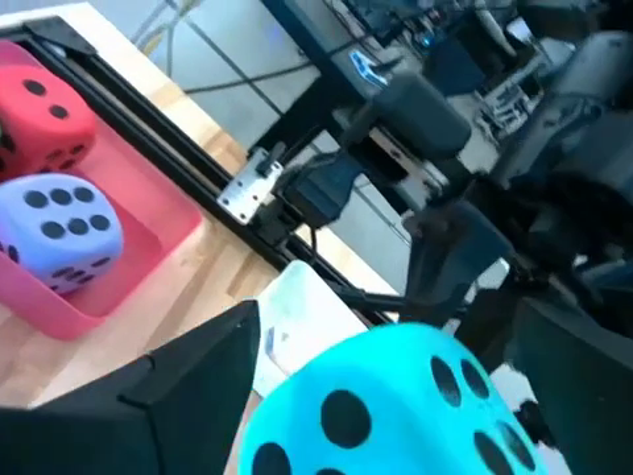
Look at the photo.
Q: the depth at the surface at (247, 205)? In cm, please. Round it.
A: 63 cm
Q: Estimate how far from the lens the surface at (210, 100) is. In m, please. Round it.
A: 2.34 m
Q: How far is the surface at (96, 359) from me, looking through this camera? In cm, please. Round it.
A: 40 cm
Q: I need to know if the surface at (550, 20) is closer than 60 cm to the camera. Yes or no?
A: yes
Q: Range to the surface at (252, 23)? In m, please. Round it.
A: 3.23 m
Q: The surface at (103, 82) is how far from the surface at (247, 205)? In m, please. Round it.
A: 0.25 m
